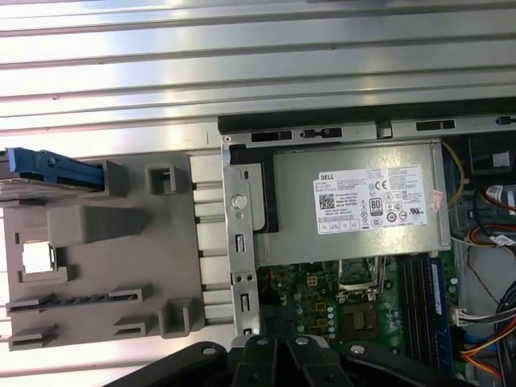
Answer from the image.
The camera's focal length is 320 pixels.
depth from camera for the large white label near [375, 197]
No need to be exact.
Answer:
Roughly 9 inches from the viewpoint.
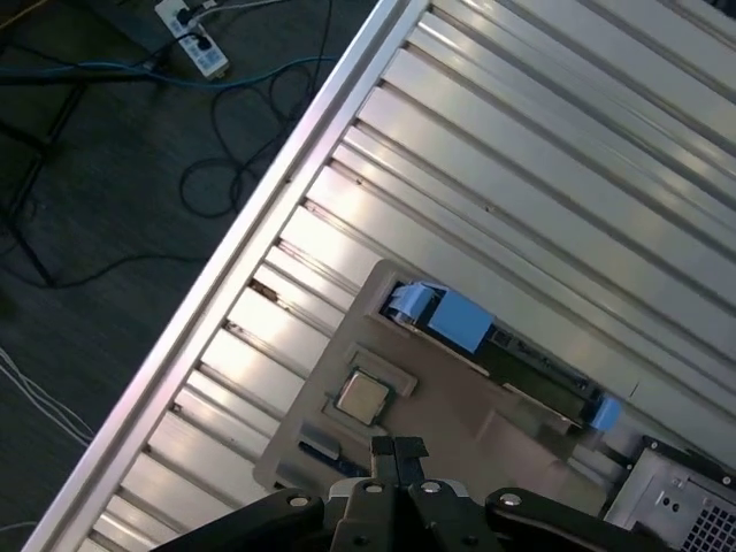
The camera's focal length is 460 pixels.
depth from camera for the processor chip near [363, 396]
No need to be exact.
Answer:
Roughly 14 inches from the viewpoint.
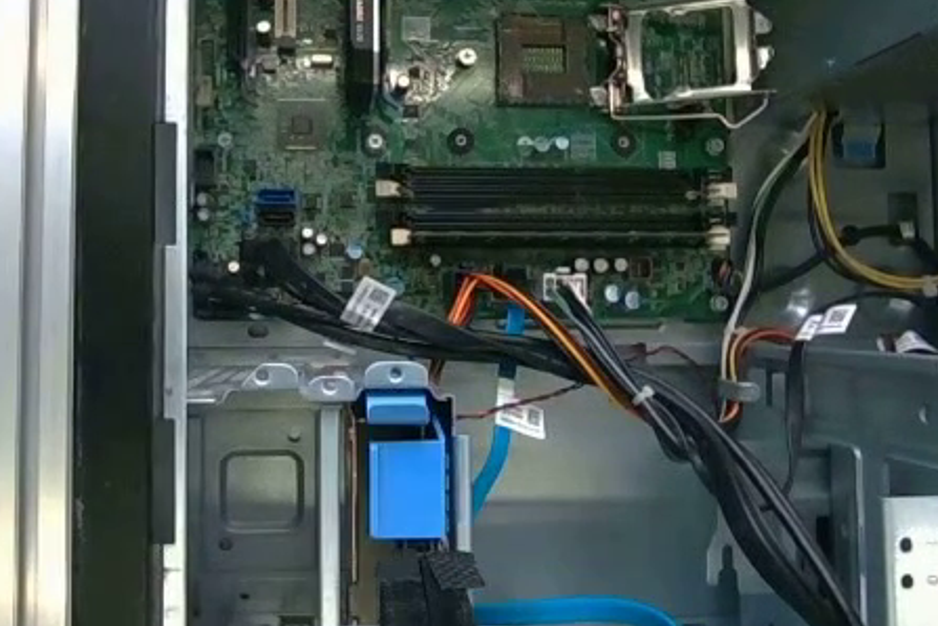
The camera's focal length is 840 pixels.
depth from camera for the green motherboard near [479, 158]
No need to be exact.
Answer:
Roughly 15 inches from the viewpoint.
